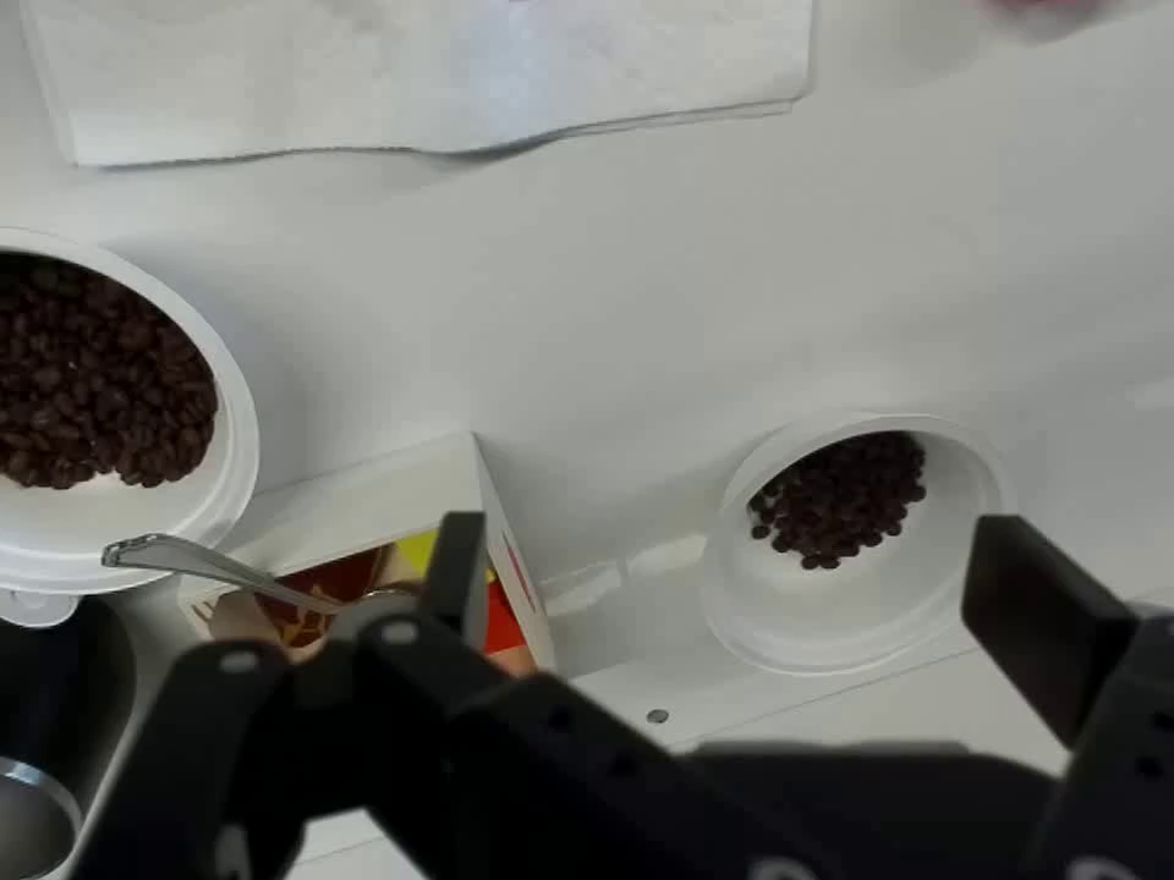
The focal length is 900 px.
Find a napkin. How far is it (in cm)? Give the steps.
Pixel: (427, 81)
Opposite edges: (40, 84), (807, 84)
Size in pixels = 807 - 40 = 767 px
Real size ≈ 28.3 cm
Depth = focal length * real size / size in pixels = 900 * 28.3 / 767 = 33.2 cm
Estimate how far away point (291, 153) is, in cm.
34.0
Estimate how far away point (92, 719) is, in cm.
38.4
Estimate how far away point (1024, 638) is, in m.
0.140
